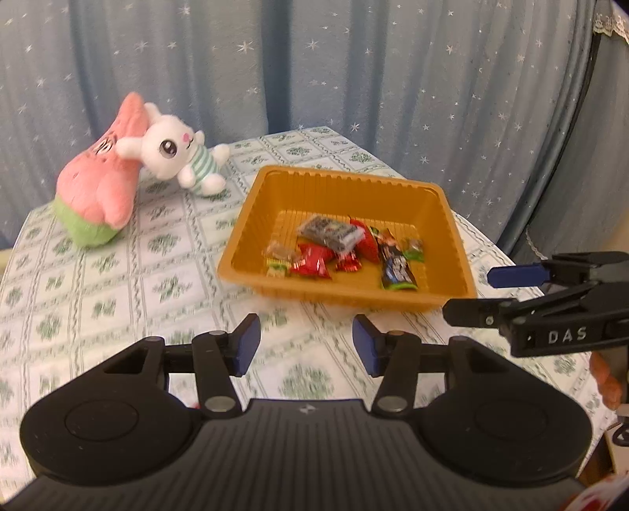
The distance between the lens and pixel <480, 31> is 0.583 metres.
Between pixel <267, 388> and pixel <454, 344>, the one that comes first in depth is pixel <454, 344>.
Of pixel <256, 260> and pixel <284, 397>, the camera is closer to pixel <284, 397>.
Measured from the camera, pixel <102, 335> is 0.280 metres away.
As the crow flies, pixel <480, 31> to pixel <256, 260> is 0.921 metres.
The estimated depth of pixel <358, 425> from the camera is 0.052 metres.
